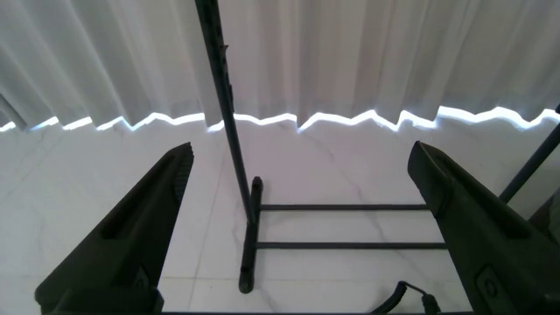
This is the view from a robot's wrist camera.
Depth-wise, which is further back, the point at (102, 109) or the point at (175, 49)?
point at (102, 109)
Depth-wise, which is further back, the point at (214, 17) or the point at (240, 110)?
point at (240, 110)
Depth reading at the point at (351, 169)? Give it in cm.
113
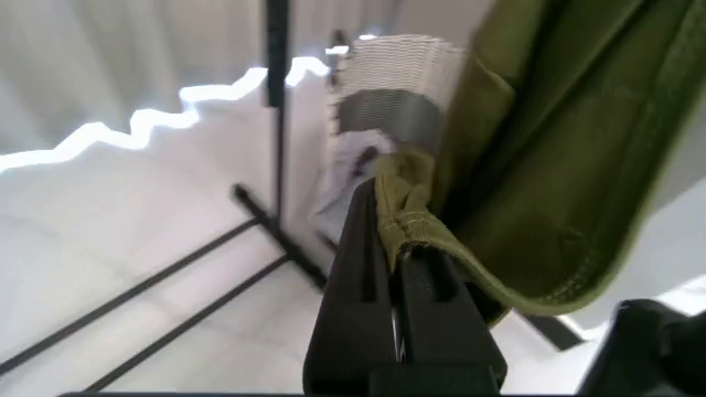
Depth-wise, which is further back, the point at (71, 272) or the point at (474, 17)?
point at (474, 17)
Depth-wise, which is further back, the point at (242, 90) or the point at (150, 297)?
point at (242, 90)
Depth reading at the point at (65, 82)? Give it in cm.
96
